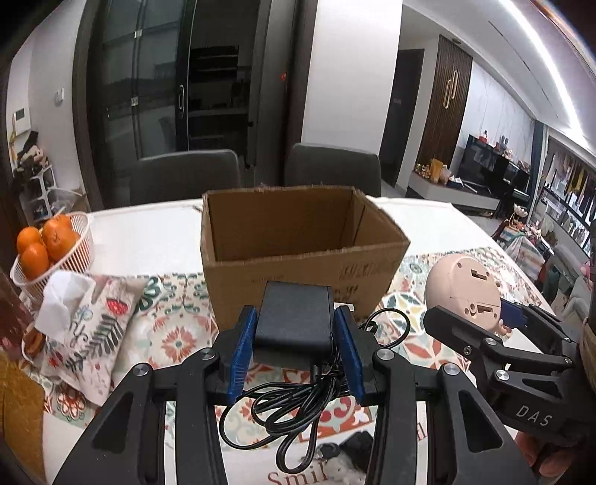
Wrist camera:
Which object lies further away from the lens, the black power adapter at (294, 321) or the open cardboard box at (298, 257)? the open cardboard box
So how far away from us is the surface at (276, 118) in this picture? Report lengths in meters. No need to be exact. 1.37 m
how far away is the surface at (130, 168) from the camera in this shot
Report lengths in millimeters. 1221 mm
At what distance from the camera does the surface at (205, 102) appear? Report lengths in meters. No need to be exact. 2.54 m
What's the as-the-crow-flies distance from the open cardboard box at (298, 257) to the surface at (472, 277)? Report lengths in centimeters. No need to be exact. 15 cm
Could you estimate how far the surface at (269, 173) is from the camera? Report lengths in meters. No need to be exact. 1.65 m
